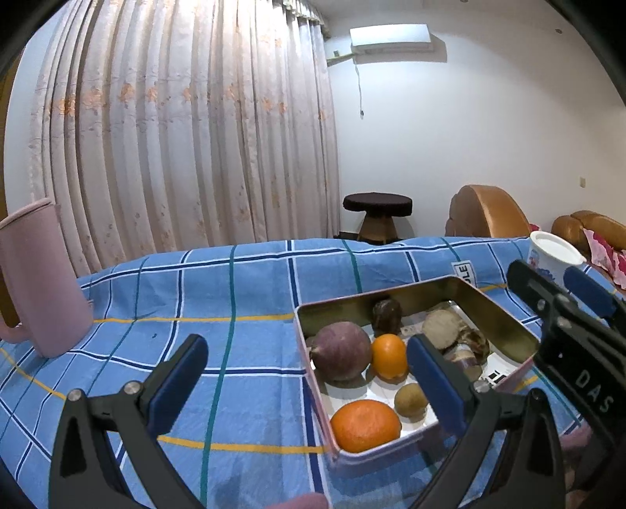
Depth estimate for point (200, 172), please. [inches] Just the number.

41.9

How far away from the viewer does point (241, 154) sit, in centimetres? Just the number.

125.6

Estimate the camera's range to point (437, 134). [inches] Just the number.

70.4

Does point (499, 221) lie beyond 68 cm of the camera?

yes

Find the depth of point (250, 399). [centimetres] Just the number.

17.6

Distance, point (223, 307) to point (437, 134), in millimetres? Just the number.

2430

